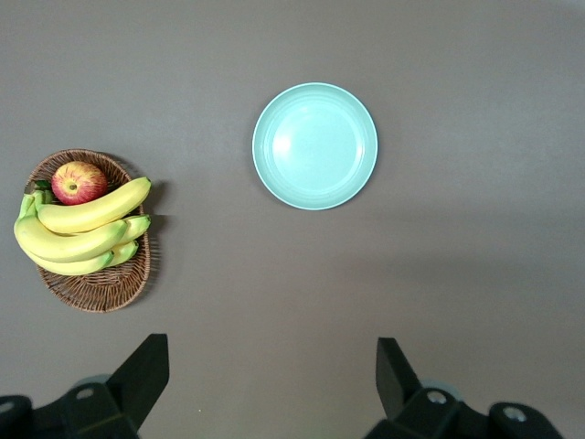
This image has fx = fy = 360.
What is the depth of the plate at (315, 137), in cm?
56.4
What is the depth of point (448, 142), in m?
0.576
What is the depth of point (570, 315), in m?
0.613
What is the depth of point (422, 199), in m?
0.592
